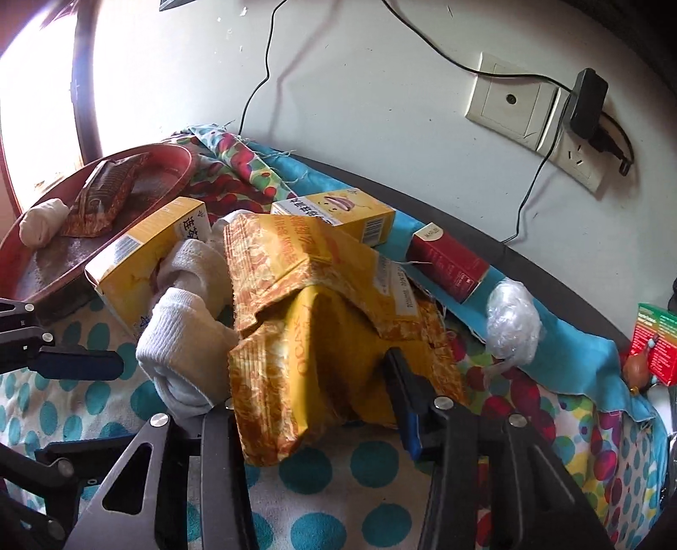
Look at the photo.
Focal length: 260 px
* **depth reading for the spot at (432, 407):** 7.4 centimetres
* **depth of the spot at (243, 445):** 6.3 centimetres
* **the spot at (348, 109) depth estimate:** 27.5 centimetres
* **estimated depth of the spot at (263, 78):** 29.4 centimetres
